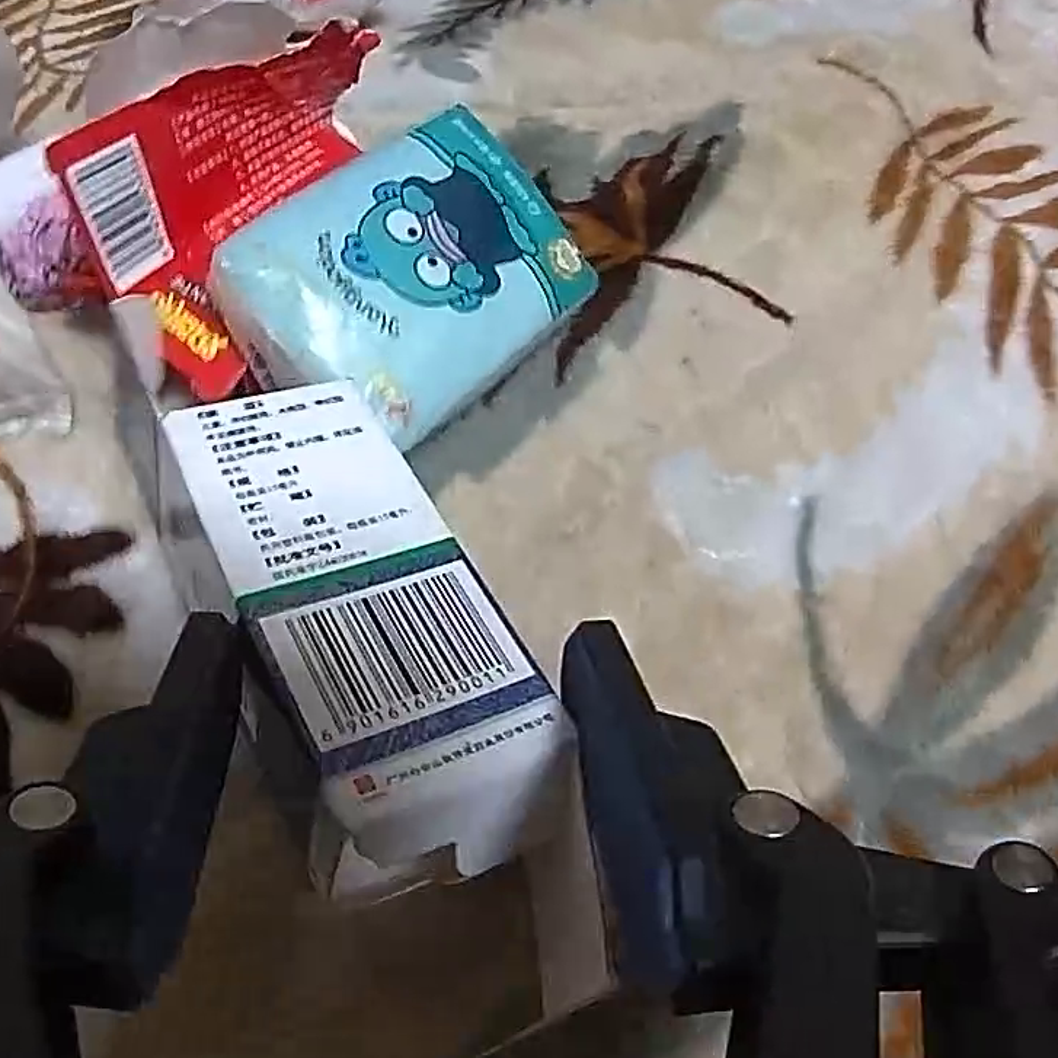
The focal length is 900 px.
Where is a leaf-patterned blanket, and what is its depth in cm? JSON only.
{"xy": [981, 443], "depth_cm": 17.4}
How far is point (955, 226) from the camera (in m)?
0.221
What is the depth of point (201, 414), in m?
0.143
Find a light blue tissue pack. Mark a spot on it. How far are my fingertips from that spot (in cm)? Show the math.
Where the fingertips would meet: at (403, 655), depth: about 12.9 cm
Light blue tissue pack: at (415, 272), depth: about 17.9 cm
Forward = object depth - fingertip depth = 17.9 - 12.9 = 5.0 cm
Right of the fingertips: about 0.3 cm
Down from the fingertips: about -6.4 cm
Straight-line distance = sqrt(forward^2 + right^2 + down^2) = sqrt(5.0^2 + 0.3^2 + (-6.4)^2) = 8.1 cm
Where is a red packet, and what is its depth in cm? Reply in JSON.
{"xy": [197, 160], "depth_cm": 19.3}
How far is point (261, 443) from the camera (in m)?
0.140
